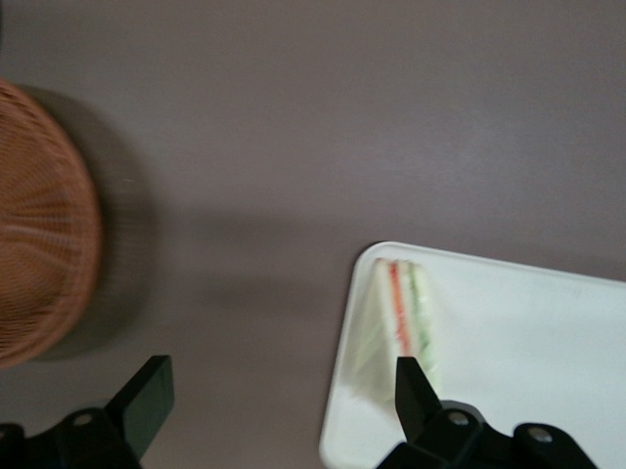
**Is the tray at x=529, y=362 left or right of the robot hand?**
Right!

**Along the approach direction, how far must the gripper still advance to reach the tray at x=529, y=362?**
That'd be 21.9 cm.

